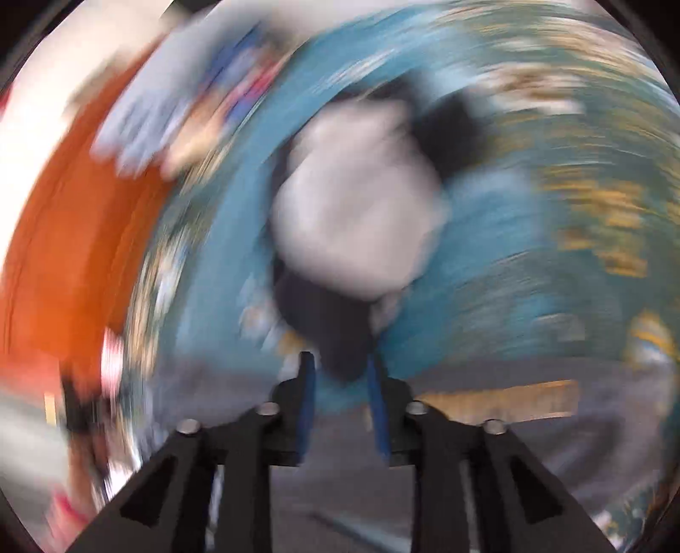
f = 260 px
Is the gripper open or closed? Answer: Open
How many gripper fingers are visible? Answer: Two
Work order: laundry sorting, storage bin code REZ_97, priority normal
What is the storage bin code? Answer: REZ_97
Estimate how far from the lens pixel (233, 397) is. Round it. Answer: 33 centimeters
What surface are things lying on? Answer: They are lying on blue-green patterned fabric that looks like bedding.
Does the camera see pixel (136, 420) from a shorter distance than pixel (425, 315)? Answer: no
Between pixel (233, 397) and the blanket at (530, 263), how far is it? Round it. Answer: 39 centimeters
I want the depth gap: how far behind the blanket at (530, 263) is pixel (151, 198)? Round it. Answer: 62 centimeters
